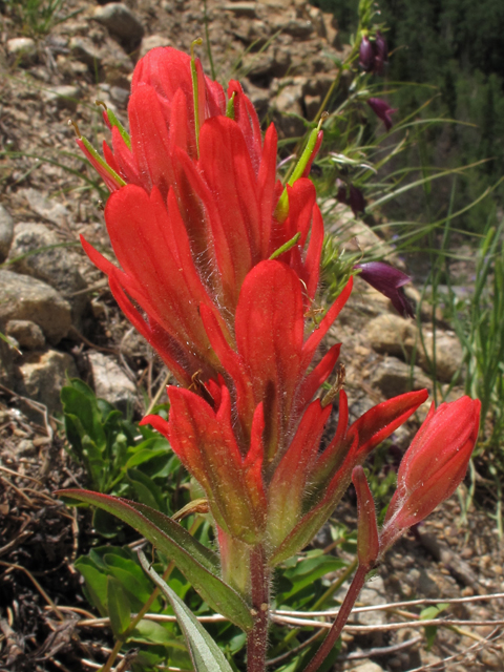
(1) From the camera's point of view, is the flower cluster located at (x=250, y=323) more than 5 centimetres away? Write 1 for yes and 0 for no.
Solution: 1
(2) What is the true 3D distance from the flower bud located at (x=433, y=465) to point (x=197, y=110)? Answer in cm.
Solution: 6.6 centimetres
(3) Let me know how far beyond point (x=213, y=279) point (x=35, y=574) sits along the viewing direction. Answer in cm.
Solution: 6.6 centimetres
